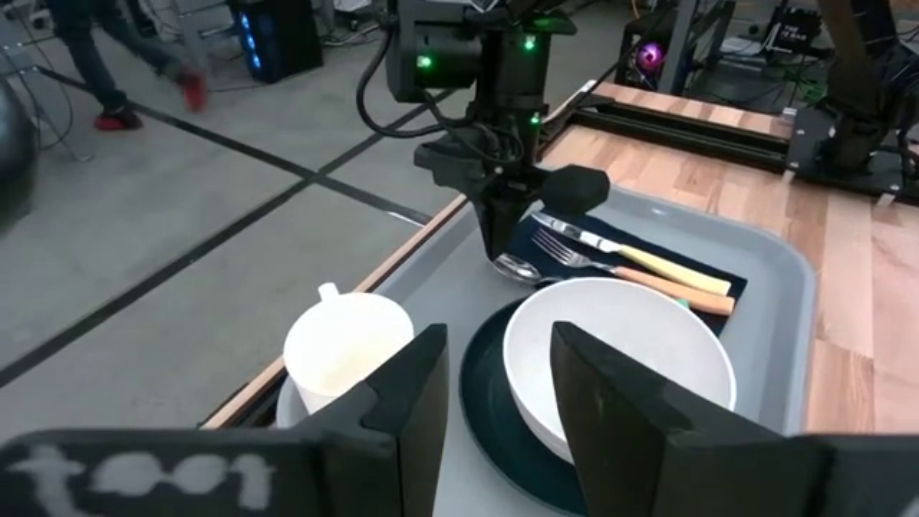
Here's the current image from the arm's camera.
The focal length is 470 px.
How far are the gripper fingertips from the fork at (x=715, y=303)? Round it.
39 centimeters

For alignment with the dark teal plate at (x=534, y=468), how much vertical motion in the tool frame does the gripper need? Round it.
Down by 19 centimeters

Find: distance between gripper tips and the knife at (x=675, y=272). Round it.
40 centimeters

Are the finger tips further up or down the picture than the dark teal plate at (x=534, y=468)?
Up

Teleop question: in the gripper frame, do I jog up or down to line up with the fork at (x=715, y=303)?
Down

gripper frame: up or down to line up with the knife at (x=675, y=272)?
Down

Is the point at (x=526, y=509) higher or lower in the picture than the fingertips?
Lower

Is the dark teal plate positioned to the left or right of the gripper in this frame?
Right

